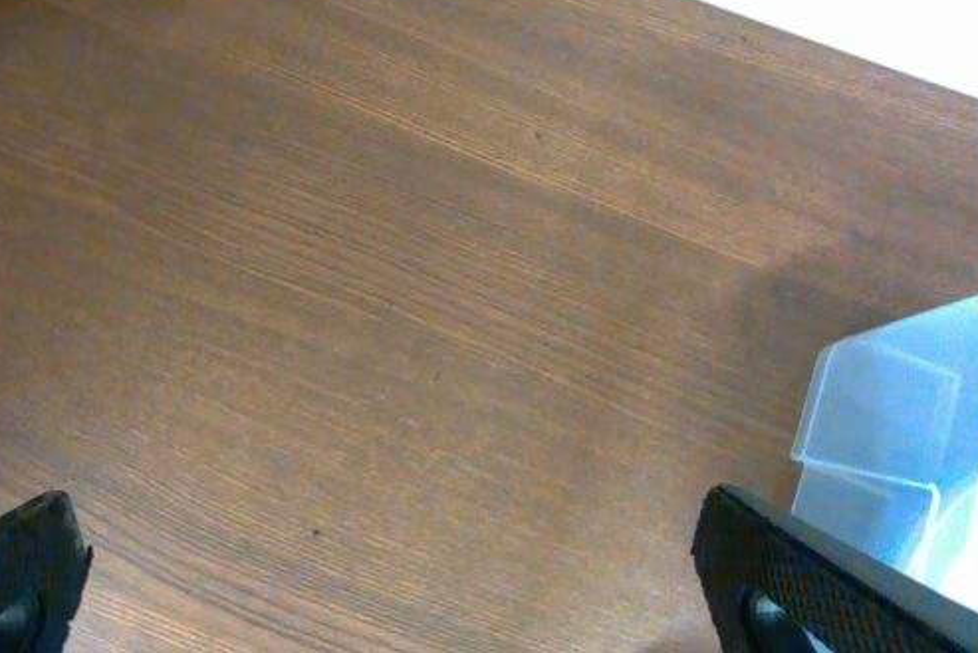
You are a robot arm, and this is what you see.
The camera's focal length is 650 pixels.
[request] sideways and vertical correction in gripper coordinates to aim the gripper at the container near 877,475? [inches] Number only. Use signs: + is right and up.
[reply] [9.6, -6.0]
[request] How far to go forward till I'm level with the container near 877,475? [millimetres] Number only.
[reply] 180
